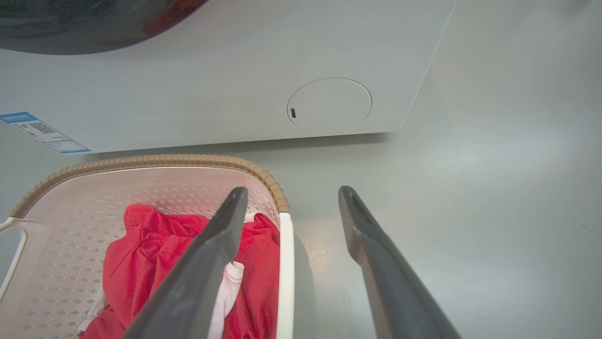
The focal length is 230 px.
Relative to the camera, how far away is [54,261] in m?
0.233

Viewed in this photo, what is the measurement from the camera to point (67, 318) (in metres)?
0.226

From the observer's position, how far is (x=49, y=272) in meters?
0.227

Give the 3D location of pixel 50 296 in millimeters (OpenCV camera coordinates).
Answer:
(-258, 113, 221)

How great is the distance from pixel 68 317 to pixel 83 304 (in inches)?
0.64

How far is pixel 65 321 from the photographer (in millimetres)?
223

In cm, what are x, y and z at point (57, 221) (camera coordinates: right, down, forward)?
(-26.4, 3.8, 23.8)

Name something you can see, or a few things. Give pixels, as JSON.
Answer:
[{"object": "basket", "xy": [155, 160]}]

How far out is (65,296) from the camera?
0.758 ft

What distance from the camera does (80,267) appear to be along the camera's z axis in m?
0.248

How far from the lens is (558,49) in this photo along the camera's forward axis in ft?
1.182

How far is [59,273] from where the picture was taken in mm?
233
